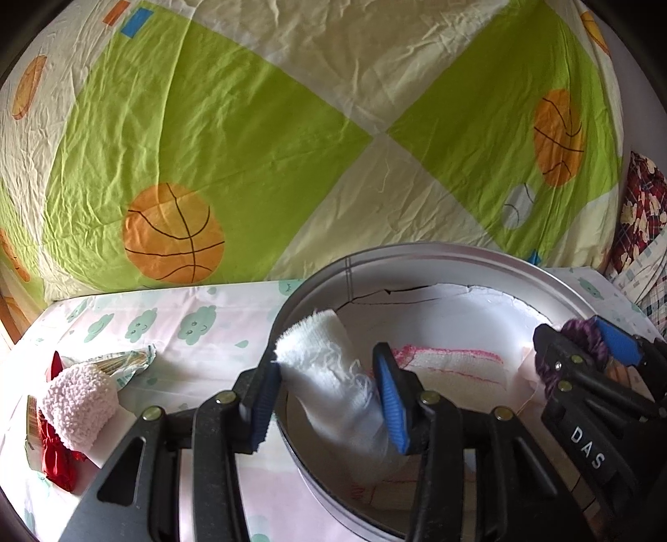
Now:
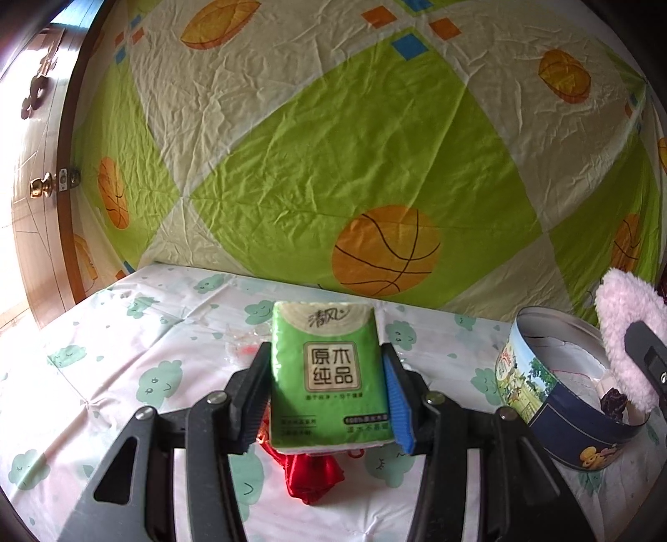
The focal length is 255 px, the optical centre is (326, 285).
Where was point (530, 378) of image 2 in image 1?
hidden
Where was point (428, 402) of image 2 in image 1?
on the gripper
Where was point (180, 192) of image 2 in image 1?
[37, 242]
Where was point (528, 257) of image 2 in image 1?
[363, 178]
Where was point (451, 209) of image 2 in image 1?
[201, 162]
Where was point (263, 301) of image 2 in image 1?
[103, 316]
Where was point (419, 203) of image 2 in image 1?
[166, 174]
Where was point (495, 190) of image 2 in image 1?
[252, 112]
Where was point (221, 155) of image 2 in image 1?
[43, 203]
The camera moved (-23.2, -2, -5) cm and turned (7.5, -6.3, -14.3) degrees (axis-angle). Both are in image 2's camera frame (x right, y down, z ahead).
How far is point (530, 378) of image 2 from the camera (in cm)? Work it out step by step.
In image 1: hidden, so can't triangulate
Depth by eye: about 17.7 cm
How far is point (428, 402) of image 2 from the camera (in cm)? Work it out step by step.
In image 1: it moves with the camera, so can't triangulate
Depth by eye: about 7.6 cm
